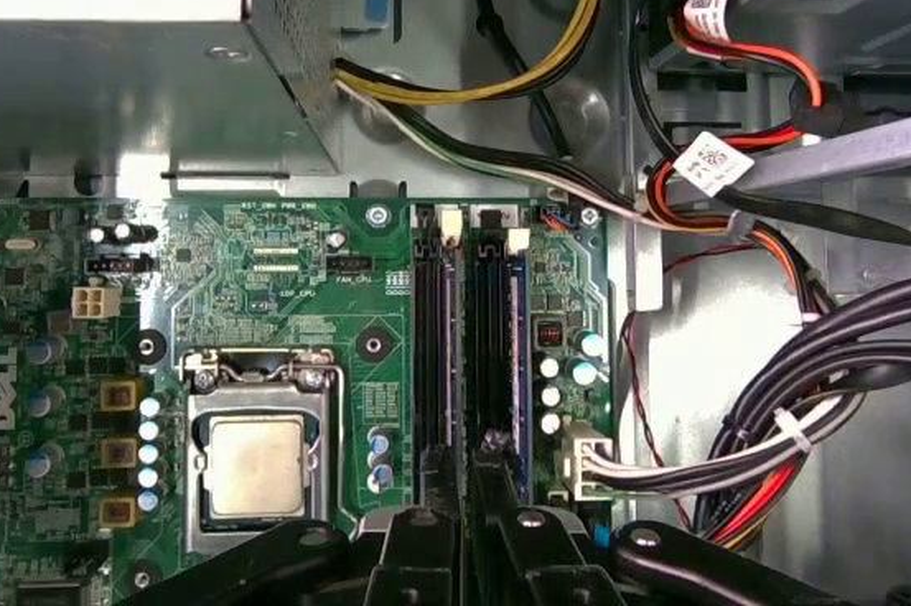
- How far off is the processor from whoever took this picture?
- 0.209 m
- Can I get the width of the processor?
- 0.030 m
